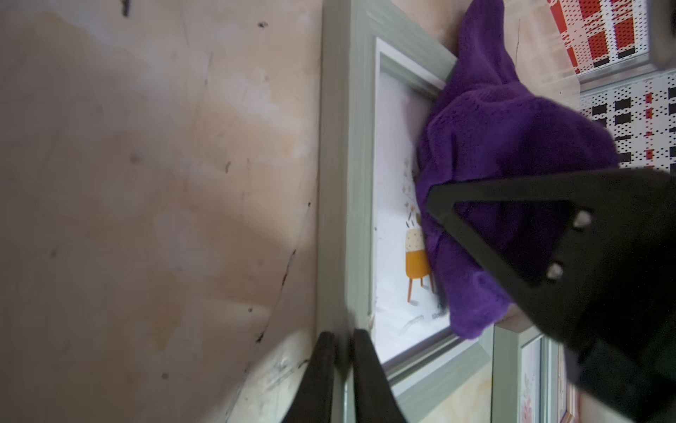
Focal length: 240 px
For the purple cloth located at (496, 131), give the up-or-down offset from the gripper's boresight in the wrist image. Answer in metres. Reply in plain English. Moving 0.07 m up aligns it.
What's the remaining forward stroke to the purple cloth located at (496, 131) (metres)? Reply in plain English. The purple cloth located at (496, 131) is 0.06 m ahead.
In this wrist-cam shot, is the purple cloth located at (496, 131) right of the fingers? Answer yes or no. yes
